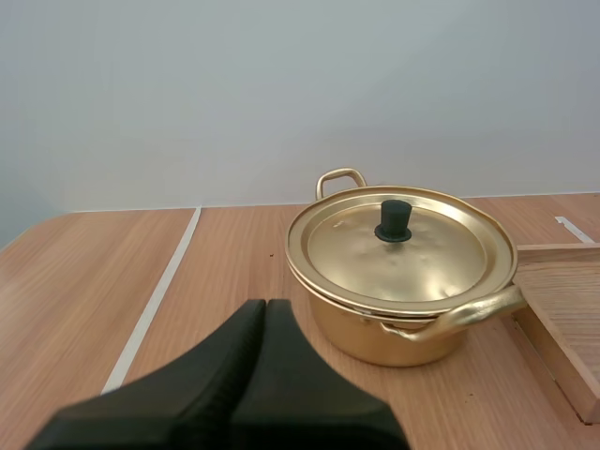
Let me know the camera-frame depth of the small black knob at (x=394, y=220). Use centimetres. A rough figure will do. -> 27
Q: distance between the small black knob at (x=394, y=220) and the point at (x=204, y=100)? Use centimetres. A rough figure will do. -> 28
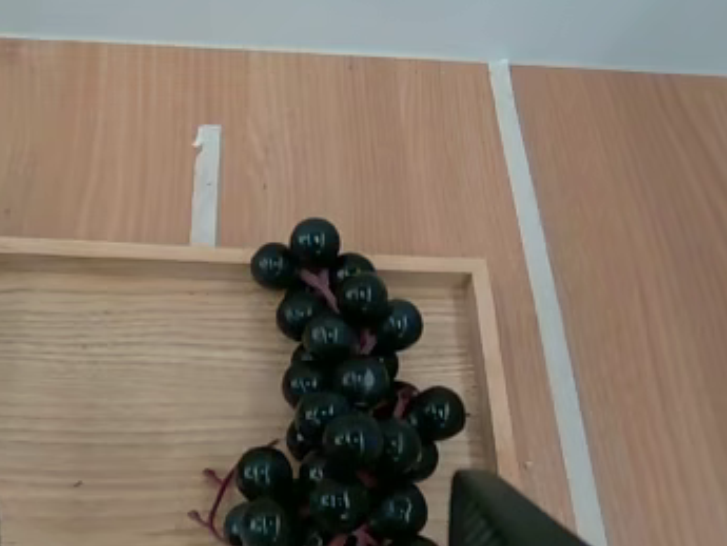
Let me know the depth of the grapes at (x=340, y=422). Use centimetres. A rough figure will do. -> 28
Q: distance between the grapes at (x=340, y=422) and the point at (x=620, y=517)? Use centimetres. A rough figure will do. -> 14
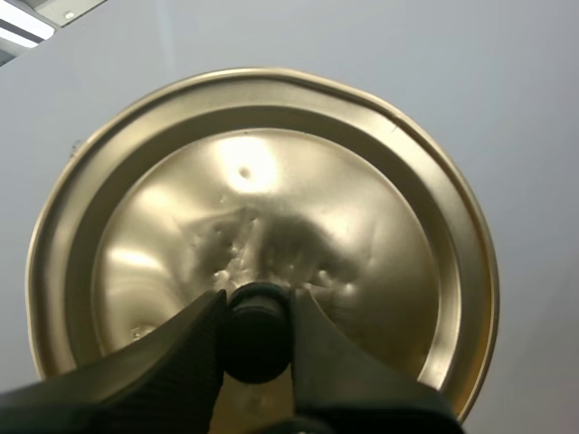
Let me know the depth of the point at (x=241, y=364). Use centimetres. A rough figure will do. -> 10
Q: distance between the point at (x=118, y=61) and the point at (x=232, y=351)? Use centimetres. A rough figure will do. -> 28
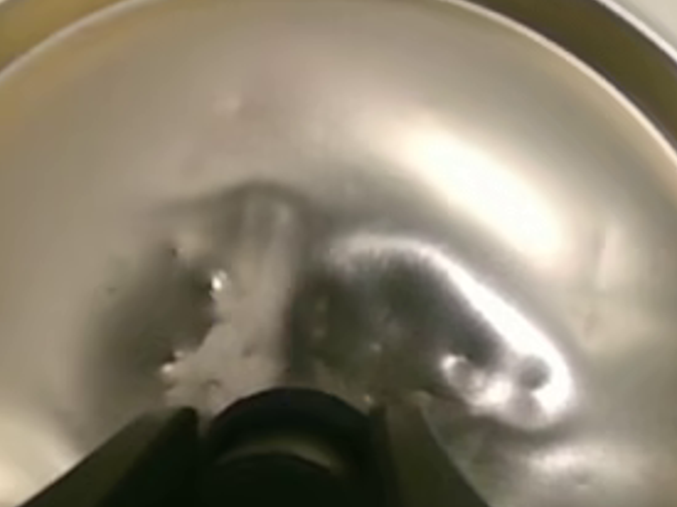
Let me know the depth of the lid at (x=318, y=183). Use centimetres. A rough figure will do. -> 13
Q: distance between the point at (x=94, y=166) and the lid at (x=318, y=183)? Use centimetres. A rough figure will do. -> 3
